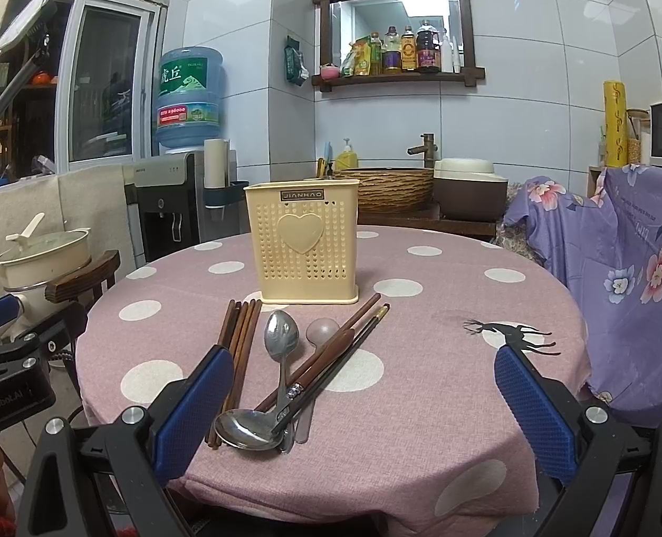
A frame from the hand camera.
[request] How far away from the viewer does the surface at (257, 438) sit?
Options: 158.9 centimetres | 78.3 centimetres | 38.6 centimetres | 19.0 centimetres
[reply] 19.0 centimetres
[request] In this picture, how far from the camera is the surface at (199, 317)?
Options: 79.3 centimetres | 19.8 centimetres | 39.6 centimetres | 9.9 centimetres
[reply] 39.6 centimetres
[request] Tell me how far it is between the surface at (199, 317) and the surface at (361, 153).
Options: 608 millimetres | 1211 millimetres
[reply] 1211 millimetres
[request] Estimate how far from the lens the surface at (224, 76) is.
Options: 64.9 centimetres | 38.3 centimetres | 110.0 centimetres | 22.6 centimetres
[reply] 110.0 centimetres
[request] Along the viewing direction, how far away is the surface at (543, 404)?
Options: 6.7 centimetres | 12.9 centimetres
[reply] 6.7 centimetres
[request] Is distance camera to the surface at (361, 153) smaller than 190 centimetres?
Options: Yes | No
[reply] Yes
